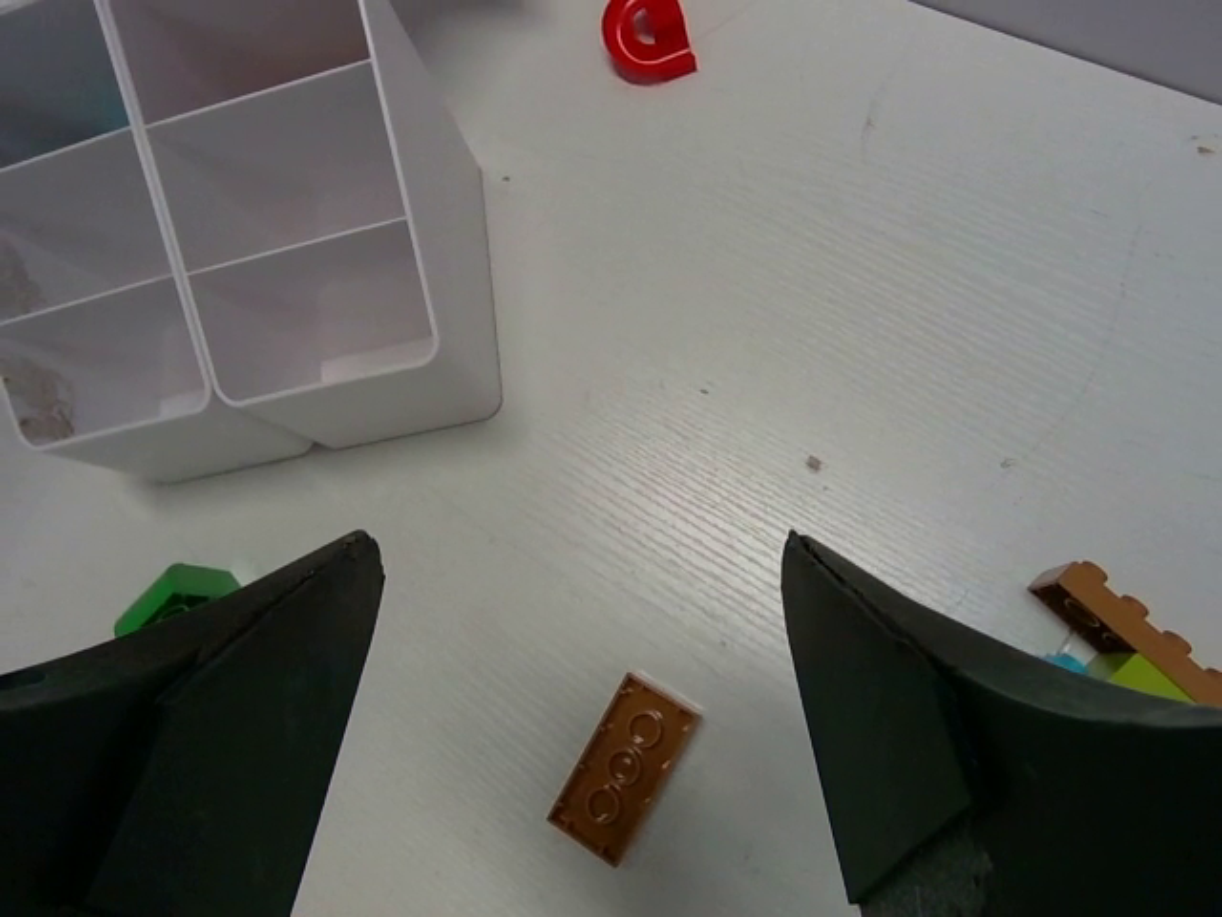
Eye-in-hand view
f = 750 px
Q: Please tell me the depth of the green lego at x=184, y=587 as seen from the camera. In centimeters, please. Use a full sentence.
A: From the lens, the green lego at x=184, y=587 is about 31.3 cm away.
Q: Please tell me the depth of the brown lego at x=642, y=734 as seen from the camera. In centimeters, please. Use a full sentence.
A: From the lens, the brown lego at x=642, y=734 is about 28.7 cm away.
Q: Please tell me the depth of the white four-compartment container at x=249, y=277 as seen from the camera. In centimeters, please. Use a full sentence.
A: From the lens, the white four-compartment container at x=249, y=277 is about 28.7 cm away.
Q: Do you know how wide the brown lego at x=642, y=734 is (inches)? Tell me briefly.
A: The brown lego at x=642, y=734 is approximately 1.3 in in width.
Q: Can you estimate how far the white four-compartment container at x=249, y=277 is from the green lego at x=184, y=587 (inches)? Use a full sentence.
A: The green lego at x=184, y=587 and the white four-compartment container at x=249, y=277 sit about 5.2 in from each other.
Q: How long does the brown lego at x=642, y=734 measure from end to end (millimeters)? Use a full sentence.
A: A ruler laid along the brown lego at x=642, y=734 would read about 64 mm.
